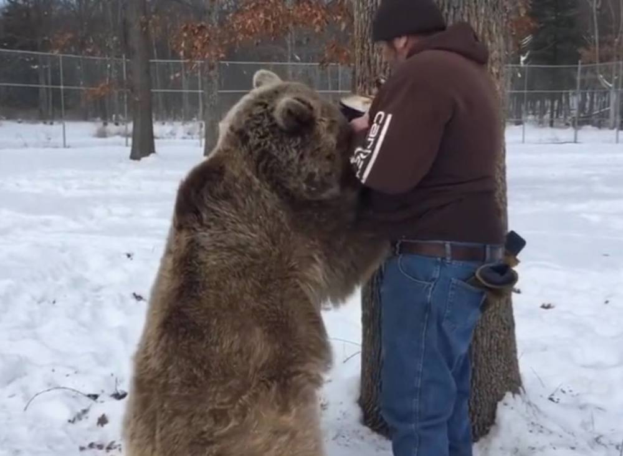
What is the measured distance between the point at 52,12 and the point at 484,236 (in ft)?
127

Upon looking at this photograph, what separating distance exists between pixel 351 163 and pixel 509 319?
1754mm

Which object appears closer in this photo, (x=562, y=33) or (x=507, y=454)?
(x=507, y=454)

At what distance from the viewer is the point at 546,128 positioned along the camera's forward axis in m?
29.8

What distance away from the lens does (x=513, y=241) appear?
327cm

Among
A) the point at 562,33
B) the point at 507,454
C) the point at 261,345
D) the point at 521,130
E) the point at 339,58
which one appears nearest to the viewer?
the point at 261,345

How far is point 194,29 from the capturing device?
11391mm

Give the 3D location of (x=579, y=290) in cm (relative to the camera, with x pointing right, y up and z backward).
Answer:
(245, -57, -690)

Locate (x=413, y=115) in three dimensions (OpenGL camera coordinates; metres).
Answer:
(0.35, 0.39, -2.59)

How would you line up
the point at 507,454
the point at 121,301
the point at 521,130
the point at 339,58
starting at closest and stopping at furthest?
the point at 507,454, the point at 121,301, the point at 339,58, the point at 521,130

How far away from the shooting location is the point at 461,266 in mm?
2805

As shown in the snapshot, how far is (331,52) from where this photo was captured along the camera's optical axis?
998 centimetres

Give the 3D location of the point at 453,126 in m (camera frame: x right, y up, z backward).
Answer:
(0.51, 0.36, -2.69)

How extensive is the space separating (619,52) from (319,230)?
4036cm

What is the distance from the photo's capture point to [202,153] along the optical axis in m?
21.3

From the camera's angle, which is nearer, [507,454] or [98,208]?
[507,454]

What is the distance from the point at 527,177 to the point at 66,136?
1623cm

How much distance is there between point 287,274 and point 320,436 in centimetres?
61

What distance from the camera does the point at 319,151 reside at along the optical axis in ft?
9.09

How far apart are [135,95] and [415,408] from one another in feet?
57.9

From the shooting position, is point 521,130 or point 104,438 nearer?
point 104,438

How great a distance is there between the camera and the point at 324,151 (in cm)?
278

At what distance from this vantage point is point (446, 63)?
2656 millimetres
